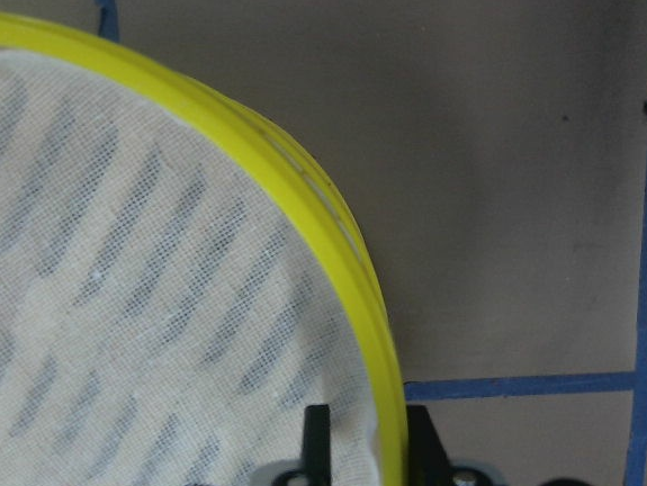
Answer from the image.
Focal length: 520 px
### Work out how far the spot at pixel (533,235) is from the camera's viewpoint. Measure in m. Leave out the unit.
0.241

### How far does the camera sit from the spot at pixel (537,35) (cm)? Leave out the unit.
22.6

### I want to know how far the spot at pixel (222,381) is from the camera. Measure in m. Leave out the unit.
0.189

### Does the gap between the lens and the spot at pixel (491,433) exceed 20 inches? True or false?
false

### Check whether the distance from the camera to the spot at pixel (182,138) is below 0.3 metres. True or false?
true

